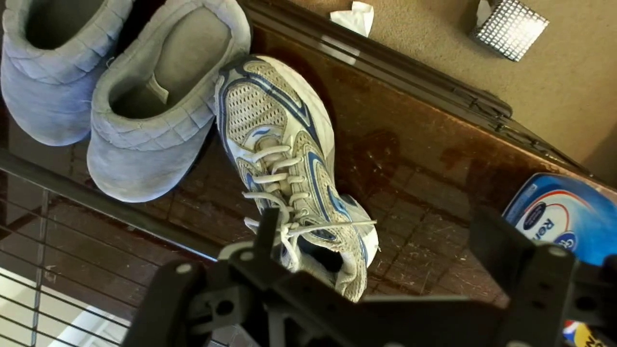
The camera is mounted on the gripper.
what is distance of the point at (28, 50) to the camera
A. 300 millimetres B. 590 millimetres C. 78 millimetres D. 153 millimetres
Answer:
A
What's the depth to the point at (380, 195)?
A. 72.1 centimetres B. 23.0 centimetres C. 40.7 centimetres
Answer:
C
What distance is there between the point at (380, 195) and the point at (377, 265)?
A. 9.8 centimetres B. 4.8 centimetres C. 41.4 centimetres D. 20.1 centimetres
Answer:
A
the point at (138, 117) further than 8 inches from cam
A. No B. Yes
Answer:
B
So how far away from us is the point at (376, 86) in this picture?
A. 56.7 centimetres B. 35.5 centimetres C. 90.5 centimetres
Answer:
B
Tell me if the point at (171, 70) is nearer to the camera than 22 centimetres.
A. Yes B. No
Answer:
B
